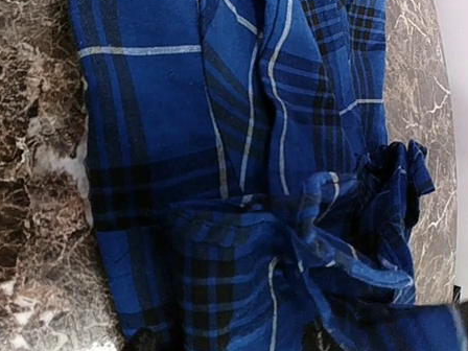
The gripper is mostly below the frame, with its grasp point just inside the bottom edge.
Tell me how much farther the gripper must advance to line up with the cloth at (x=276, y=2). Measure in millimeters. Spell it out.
one hundred twenty-five millimetres
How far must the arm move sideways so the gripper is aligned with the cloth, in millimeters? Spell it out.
right by twenty-five millimetres
